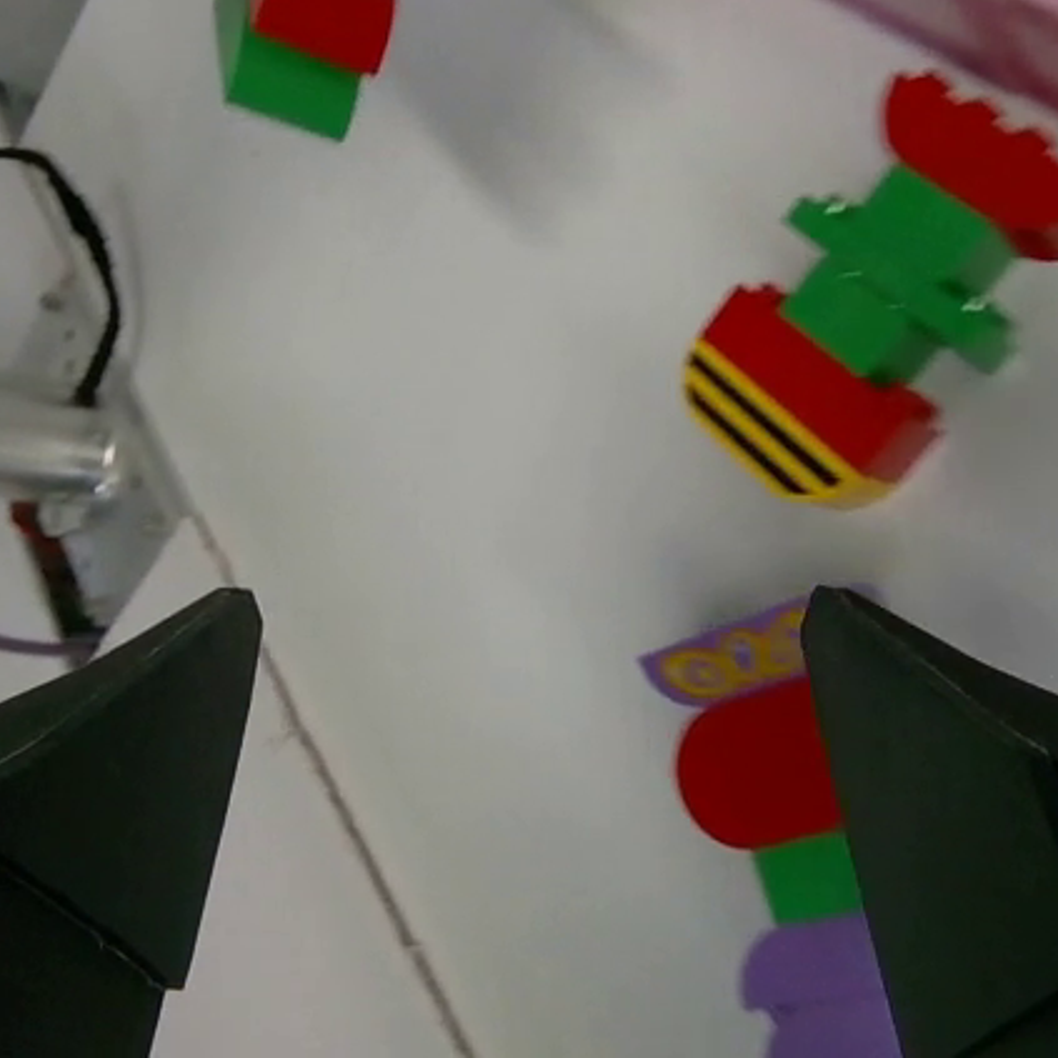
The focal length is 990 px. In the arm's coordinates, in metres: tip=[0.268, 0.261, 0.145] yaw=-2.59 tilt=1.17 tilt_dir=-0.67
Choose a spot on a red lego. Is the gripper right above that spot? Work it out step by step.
Red lego: at (1056, 206)
Going straight down, the gripper lands at: (888, 630)
Gap right in the image ≈ 0.059 m
Gap up in the image ≈ 0.095 m
Image right, in the arm's axes = (cos(yaw), sin(yaw)) = (cos(-2.59), sin(-2.59)) = (-0.852, -0.524)
Image up, in the arm's axes = (-sin(yaw), cos(yaw)) = (0.524, -0.852)
Move = gap right * image right + gap up * image up = 0.059 * (-0.852, -0.524) + 0.095 * (0.524, -0.852) = (0.000, -0.112) m
Target = tip + move = (0.268, 0.261) + (0.000, -0.112) = (0.268, 0.149) m
Distance to move = sqrt(0.000^2 + (-0.112)^2) = 0.112 m
Lined up (within 0.02 m)? 0.112 >= 0.02, so no
